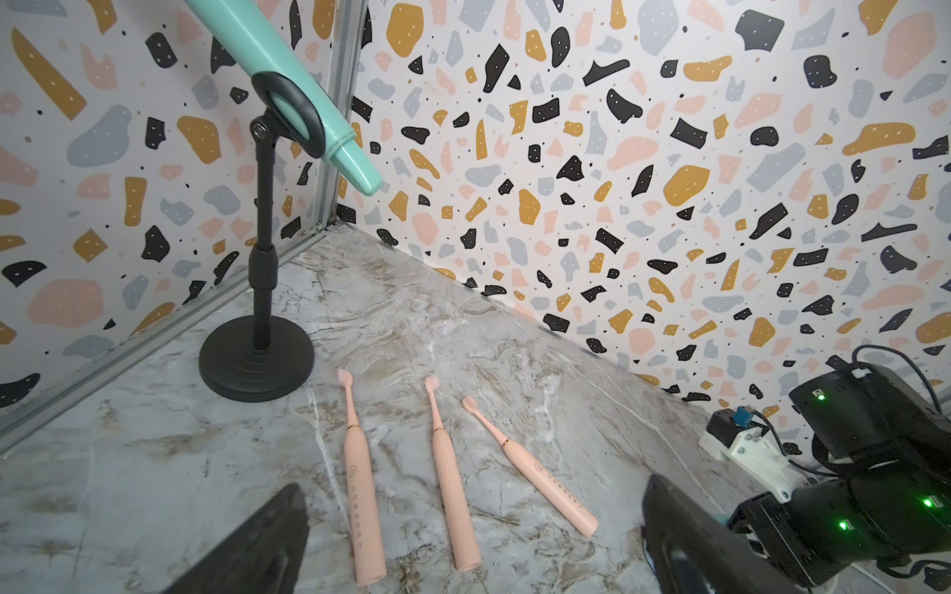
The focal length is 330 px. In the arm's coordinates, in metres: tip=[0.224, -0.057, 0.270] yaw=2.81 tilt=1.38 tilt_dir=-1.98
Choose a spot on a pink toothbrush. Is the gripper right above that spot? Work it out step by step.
Pink toothbrush: at (556, 493)
Where the gripper would land: below the image
Offset right in the image ≈ 0.220 m
Offset up in the image ≈ 0.141 m
Image right, in the arm's axes = (cos(yaw), sin(yaw)) = (cos(2.81), sin(2.81)) = (-0.946, 0.326)
Image up, in the arm's axes = (-sin(yaw), cos(yaw)) = (-0.326, -0.946)
Move = offset right × image right + offset up × image up = 0.220 × (-0.946, 0.326) + 0.141 × (-0.326, -0.946) = (-0.254, -0.062) m
New position = tip + move = (0.224, -0.057) + (-0.254, -0.062) = (-0.030, -0.119) m
Distance to move = √((-0.254)² + (-0.062)²) = 0.261 m
Lined up (within 0.02 m)? 0.261 ≥ 0.02, so no
